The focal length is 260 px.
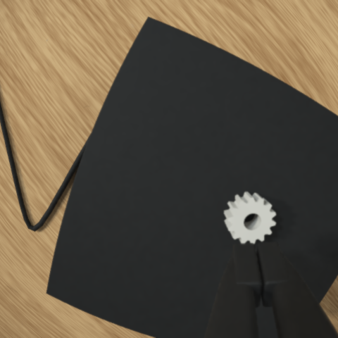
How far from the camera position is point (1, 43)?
0.178 meters

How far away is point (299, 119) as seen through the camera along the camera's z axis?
11.0 centimetres

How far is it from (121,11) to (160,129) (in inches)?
4.67

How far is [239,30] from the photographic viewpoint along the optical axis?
0.554 ft

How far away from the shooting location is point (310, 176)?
114mm

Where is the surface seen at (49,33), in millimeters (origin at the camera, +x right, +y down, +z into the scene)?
(-98, -103, 175)

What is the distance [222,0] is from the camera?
166mm

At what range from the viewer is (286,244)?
120 millimetres

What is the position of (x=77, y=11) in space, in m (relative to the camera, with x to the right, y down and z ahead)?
(-0.076, -0.119, 0.172)

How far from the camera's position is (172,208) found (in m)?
0.119

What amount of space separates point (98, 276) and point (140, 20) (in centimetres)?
16.9

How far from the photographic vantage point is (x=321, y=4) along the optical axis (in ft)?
0.524

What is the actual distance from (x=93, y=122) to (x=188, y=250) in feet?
0.374

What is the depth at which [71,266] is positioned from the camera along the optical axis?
12.7 centimetres

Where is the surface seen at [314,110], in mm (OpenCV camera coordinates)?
(68, -28, 109)
